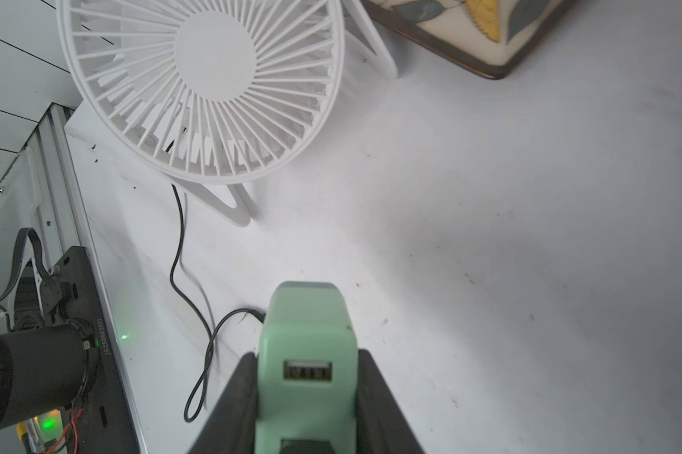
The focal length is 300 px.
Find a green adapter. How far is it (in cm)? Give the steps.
Pixel: (306, 350)
Opposite edges: (258, 372), (357, 374)
Span in pixels = sqrt((357 - 258)^2 + (374 - 372)^2) = 99 px
True span ≈ 2.5 cm
Depth = focal length * true span / span in pixels = 300 * 2.5 / 99 = 7.6 cm
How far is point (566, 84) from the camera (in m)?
0.156
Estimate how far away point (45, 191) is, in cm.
35.7
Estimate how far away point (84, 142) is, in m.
0.344
